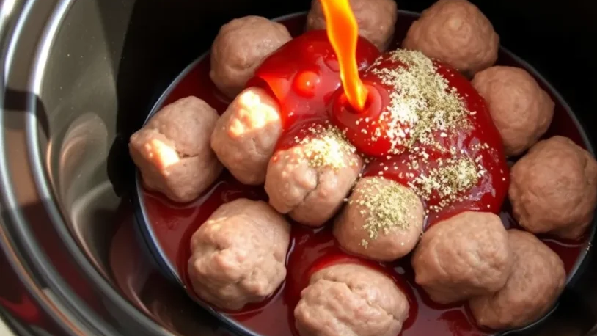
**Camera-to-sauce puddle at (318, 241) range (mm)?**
Roughly 418 millimetres.

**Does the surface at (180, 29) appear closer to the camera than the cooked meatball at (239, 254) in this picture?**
No.

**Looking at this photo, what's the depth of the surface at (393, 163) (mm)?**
The depth is 414 millimetres.

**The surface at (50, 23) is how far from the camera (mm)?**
It's about 376 millimetres away.

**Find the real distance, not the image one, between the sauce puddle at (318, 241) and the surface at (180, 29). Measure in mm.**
About 108 millimetres apart.

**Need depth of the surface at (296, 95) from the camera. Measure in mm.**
416 millimetres from the camera.

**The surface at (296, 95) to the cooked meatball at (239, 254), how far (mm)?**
I'd say 66 millimetres.

